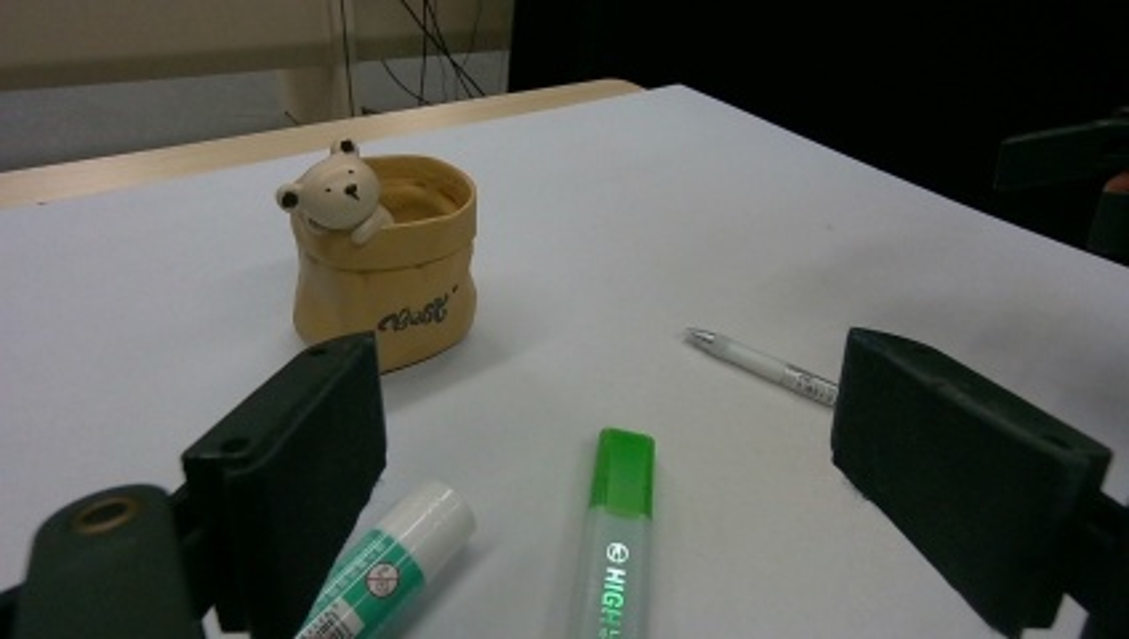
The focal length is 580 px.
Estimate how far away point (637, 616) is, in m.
0.187
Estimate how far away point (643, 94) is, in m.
0.641
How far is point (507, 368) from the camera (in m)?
0.283
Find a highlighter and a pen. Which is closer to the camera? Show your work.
Highlighter: at (616, 525), depth: about 20.9 cm
Pen: at (730, 352), depth: about 30.3 cm
Compare the depths: 20.9 < 30.3
Closer: highlighter
